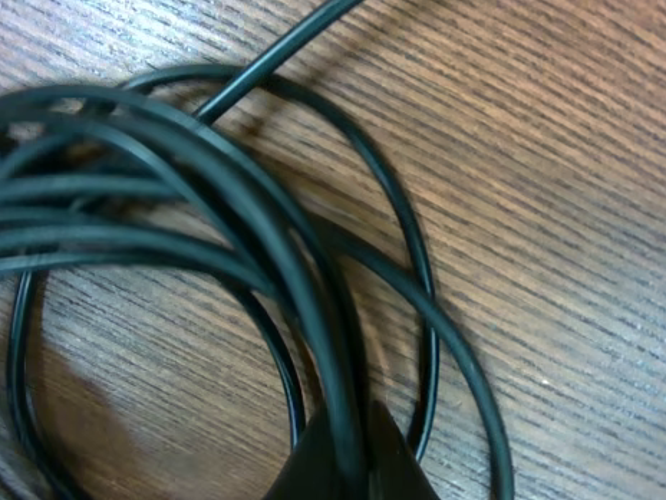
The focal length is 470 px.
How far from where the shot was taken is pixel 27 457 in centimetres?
11.5

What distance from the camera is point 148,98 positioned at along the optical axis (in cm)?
8.7

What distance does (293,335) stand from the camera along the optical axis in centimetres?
9.9

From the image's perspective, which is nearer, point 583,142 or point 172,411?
point 583,142

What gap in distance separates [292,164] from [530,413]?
0.07m

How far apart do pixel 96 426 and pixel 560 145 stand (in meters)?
0.12

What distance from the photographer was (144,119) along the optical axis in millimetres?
86

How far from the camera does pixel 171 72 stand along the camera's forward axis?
89 mm

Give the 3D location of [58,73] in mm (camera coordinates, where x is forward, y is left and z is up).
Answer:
(93, 54, 34)

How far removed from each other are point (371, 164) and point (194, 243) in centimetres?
3.7

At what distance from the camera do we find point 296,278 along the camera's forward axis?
0.08 m

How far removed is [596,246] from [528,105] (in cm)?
3.0

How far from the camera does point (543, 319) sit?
9.2cm

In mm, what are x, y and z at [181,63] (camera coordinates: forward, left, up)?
(90, 29, 35)

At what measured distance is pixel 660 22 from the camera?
78 millimetres

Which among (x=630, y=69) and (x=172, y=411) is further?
(x=172, y=411)

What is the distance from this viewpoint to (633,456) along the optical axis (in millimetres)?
96

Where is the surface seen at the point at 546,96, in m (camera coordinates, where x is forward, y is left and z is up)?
(0.083, -0.039, 0.028)

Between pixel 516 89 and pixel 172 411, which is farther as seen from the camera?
pixel 172 411

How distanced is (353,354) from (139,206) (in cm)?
5.2

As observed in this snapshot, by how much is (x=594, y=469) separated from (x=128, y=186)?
112 mm
